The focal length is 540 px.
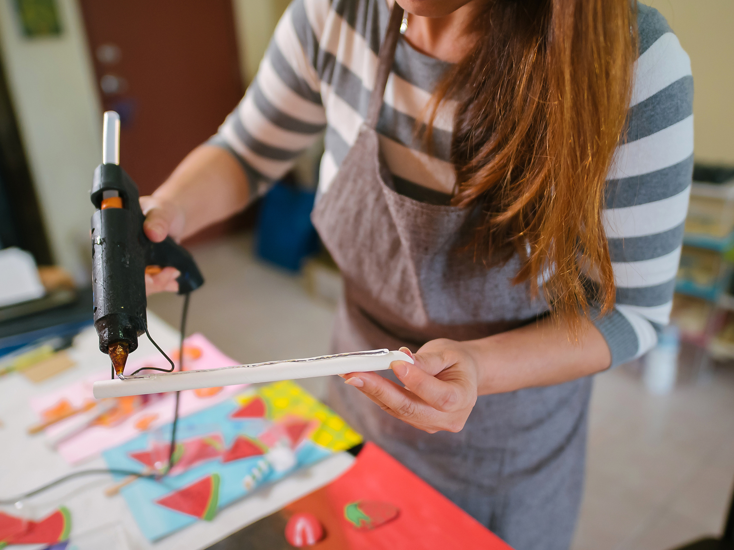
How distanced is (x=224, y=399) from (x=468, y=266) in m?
0.43

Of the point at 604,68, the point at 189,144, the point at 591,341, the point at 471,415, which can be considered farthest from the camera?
the point at 189,144

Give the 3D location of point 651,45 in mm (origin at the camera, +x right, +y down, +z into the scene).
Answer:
(262, -212, 502)

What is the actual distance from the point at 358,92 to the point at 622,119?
0.35m

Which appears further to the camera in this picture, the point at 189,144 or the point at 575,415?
the point at 189,144

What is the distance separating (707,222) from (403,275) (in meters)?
1.74

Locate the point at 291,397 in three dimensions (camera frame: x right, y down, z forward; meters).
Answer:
(-0.12, 0.19, 0.82)

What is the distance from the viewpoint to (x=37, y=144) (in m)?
2.58

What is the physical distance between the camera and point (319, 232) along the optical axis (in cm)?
82

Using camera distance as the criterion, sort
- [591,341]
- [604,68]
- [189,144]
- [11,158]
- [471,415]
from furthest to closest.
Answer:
[189,144]
[11,158]
[471,415]
[591,341]
[604,68]

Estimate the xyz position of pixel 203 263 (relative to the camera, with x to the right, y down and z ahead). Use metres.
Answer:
(-0.96, -0.06, 3.15)

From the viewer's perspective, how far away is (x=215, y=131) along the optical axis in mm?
3273

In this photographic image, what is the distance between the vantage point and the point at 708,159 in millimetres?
2059

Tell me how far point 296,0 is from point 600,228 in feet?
1.85

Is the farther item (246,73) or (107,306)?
(246,73)

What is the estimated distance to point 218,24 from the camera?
313cm

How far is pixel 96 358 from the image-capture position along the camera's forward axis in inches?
37.3

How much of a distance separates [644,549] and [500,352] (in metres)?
1.24

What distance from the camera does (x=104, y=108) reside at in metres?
2.82

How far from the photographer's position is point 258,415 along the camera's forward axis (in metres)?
0.78

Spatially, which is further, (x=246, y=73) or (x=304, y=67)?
(x=246, y=73)

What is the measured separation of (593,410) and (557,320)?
152 cm

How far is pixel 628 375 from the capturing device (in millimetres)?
2080
